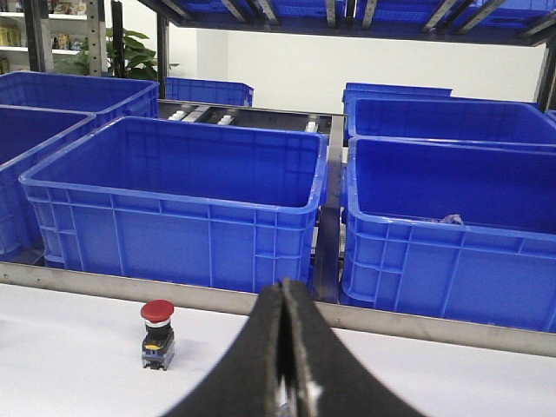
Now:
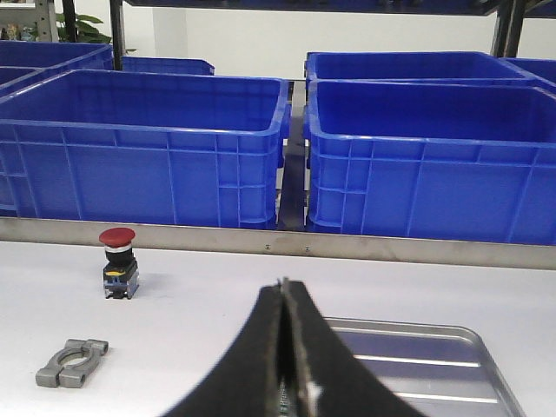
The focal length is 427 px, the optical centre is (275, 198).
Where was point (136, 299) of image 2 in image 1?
[172, 370]
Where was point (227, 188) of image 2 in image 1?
[263, 258]
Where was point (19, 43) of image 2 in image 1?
[73, 77]
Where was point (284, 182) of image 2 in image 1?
[318, 241]
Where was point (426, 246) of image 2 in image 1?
[461, 328]
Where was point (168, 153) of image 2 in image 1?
[209, 222]
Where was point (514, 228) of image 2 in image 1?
[553, 317]
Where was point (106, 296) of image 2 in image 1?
[143, 365]
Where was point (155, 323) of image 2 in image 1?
hidden
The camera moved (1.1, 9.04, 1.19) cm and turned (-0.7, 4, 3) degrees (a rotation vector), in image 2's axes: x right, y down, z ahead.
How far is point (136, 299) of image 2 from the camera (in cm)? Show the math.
In image 1: (172, 370)
Lens distortion: small
Corrected for the turn = (172, 370) rotated by (0.7, -4, -3) degrees = (150, 373)
Parallax in y = 373 - 299 = 74 px
Pixels from centre = 373 - 198 = 175 px
Depth = (focal length · move down - pixels from centre · move ahead) / parallax = (427 · 9.04 - 175 · 1.19) / 74 = (3860.08 - 208.25) / 74 = 3651.83 / 74 = 49.3 cm
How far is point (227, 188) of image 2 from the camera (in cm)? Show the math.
In image 1: (263, 258)
Lens distortion: small
Corrected for the turn = (263, 258) rotated by (0.7, -4, -3) degrees = (236, 254)
Parallax in y = 254 - 188 = 66 px
Pixels from centre = 254 - 198 = 56 px
Depth = (focal length · move down - pixels from centre · move ahead) / parallax = (427 · 9.04 - 56 · 1.19) / 66 = (3860.08 - 66.64) / 66 = 3793.44 / 66 = 57.5 cm
